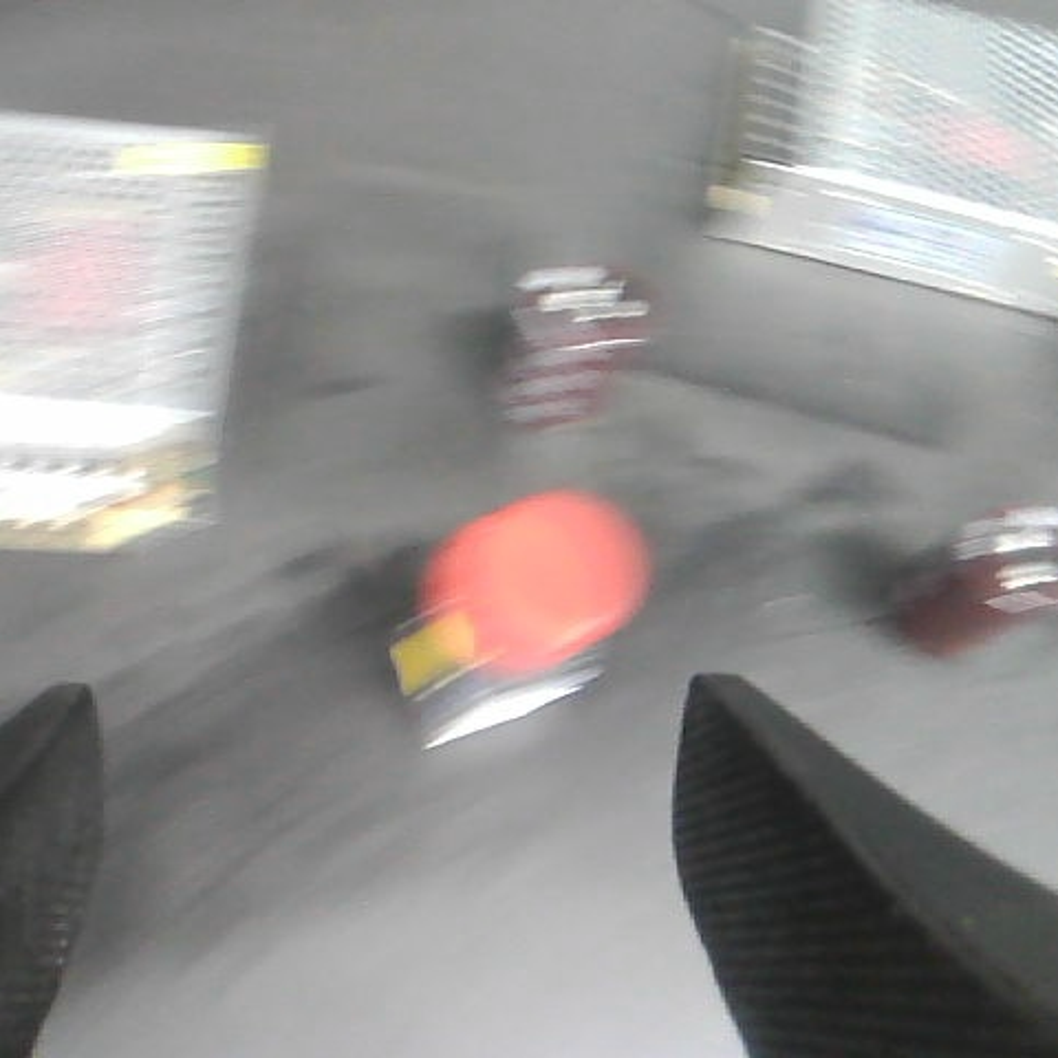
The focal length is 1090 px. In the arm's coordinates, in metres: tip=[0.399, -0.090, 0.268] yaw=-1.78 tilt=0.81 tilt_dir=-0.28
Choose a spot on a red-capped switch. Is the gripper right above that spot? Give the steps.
Red-capped switch: at (536, 580)
Going straight down, the gripper lands at: (329, 883)
Gap right in the image ≈ 0.043 m
Gap up in the image ≈ 0.059 m
Image right, in the arm's axes = (cos(yaw), sin(yaw)) = (cos(-1.78), sin(-1.78)) = (-0.208, -0.978)
Image up, in the arm's axes = (-sin(yaw), cos(yaw)) = (0.978, -0.208)
Move = gap right · image right + gap up · image up = 0.043 · (-0.208, -0.978) + 0.059 · (0.978, -0.208) = (0.049, -0.054) m
New position = tip + move = (0.399, -0.090) + (0.049, -0.054) = (0.448, -0.144) m
Distance to move = √(0.049² + (-0.054)²) = 0.073 m
Lined up (within 0.02 m)? 0.073 ≥ 0.02, so no
